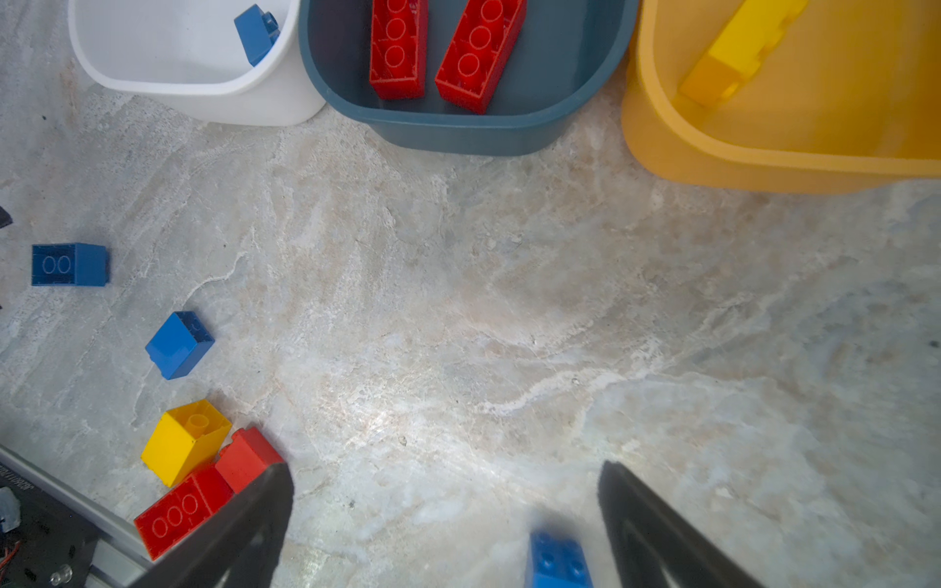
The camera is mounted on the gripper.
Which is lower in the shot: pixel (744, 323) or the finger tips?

the finger tips

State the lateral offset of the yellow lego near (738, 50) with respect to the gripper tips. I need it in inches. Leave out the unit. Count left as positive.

-5.7

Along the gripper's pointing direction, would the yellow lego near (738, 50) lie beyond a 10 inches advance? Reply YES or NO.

NO

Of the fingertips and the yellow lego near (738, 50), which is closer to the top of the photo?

the yellow lego near (738, 50)

